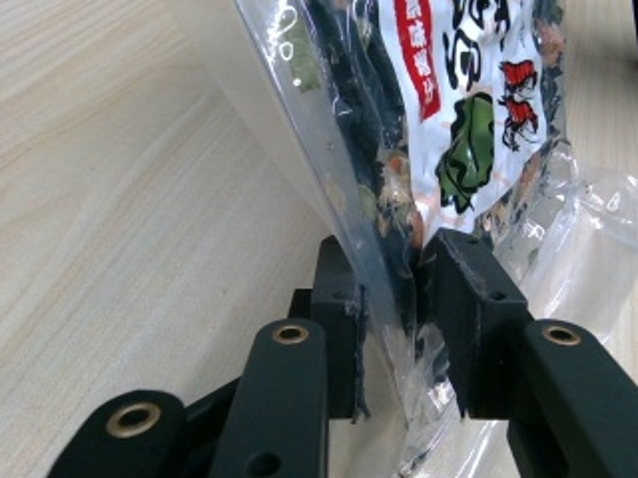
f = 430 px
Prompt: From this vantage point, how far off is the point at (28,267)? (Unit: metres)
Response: The depth is 0.149 metres.

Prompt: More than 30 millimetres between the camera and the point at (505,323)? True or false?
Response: true

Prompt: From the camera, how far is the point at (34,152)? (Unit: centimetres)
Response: The camera is 17.4 centimetres from the point at (34,152).

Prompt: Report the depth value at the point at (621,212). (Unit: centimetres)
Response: That's 20.0 centimetres.

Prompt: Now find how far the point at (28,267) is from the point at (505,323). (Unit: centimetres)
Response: Estimated: 14.8 centimetres.

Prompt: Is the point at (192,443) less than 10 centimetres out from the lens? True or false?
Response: true

